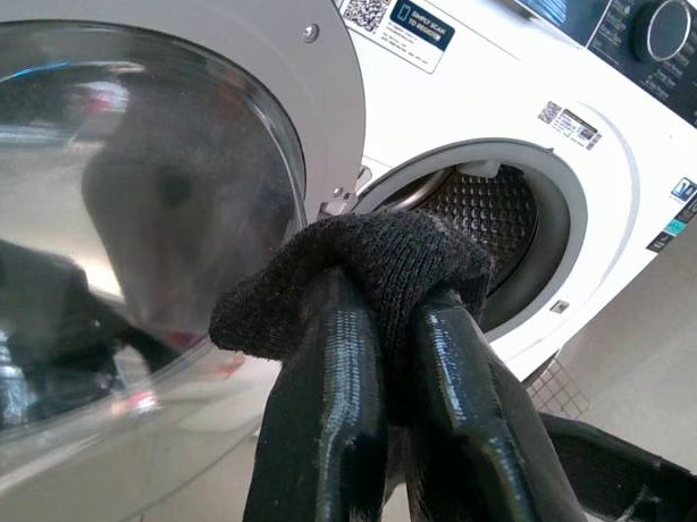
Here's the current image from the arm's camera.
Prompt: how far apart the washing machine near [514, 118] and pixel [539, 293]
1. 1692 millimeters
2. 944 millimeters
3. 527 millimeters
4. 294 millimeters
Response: 4. 294 millimeters

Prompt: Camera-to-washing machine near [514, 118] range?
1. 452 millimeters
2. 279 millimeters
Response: 1. 452 millimeters

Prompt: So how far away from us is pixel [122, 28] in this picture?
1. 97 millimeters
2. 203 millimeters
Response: 2. 203 millimeters

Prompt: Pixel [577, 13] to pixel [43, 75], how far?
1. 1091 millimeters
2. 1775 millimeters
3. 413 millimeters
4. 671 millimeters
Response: 3. 413 millimeters

